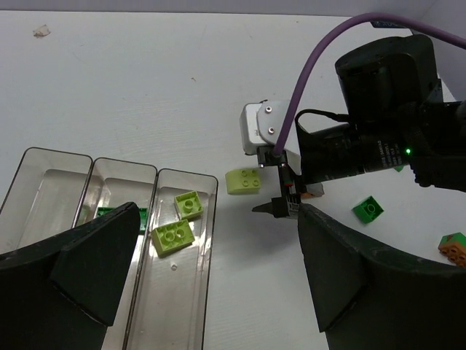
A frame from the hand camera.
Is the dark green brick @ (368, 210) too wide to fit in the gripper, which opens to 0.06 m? Nope.
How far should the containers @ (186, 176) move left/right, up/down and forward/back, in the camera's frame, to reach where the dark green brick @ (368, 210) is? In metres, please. 0.279 m to the right / 0.054 m down / 0.071 m forward.
